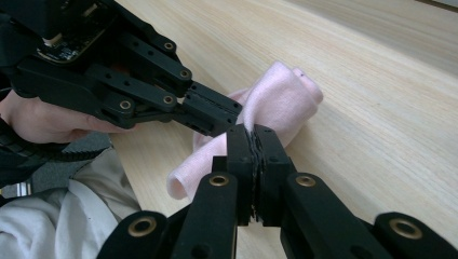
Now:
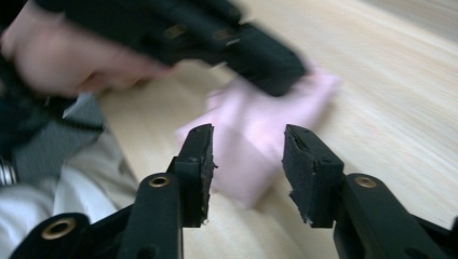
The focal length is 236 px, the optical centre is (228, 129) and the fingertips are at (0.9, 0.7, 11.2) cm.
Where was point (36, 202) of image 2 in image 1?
[43, 212]
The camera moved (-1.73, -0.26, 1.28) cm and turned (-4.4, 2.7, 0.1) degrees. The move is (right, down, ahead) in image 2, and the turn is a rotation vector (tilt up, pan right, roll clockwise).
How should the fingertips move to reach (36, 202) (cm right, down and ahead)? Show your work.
Same point in image 1: (43, 212)
Lens distortion: small
Corrected for the turn = (43, 212) rotated by (4.4, -2.7, -0.1) degrees = (29, 195)
Parallax in x = 29 - 36 = -7 px, too small to triangulate
Depth ≈ 22.9 cm
Right of the camera ≈ -18.9 cm
Down from the camera ≈ 7.2 cm
Offset = (right, down, depth) - fingertips = (-18.9, 7.2, 22.9) - (0.9, 0.7, 11.2) = (-19.8, 6.5, 11.7) cm
Would closing now pinch that exact spot? no
